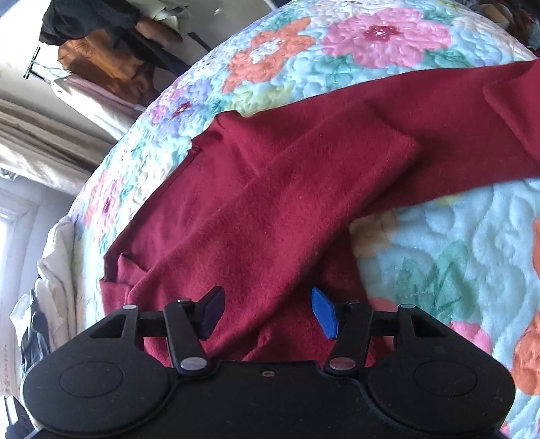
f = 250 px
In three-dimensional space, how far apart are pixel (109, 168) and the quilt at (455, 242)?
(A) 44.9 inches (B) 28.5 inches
B
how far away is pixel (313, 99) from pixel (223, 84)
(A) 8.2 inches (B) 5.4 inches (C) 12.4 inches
A
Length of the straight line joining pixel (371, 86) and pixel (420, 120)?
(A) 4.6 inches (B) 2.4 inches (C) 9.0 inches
B
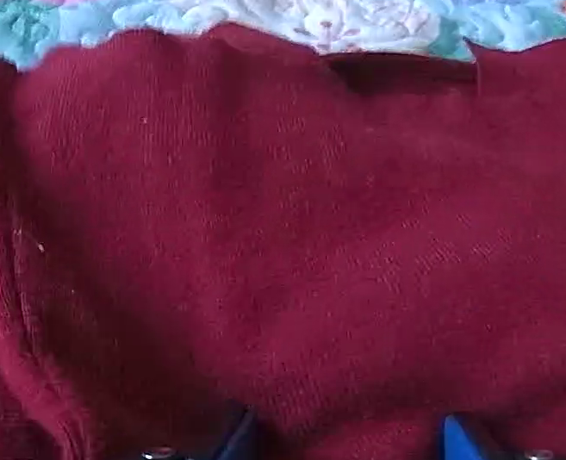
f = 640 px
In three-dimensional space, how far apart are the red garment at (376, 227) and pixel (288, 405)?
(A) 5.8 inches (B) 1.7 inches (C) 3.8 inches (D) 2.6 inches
D
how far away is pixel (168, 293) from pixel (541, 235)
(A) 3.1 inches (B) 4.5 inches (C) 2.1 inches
B
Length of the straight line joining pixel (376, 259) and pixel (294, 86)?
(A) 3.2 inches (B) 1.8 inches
A
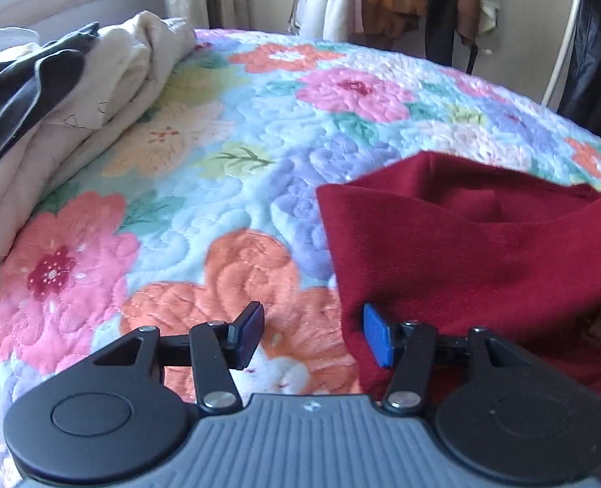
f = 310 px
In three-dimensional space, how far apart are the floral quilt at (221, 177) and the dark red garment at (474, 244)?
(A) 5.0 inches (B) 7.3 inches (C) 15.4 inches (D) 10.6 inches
B
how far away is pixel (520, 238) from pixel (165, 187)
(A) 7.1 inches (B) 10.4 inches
B
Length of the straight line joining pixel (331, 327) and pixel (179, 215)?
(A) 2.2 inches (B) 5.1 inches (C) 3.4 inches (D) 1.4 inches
B
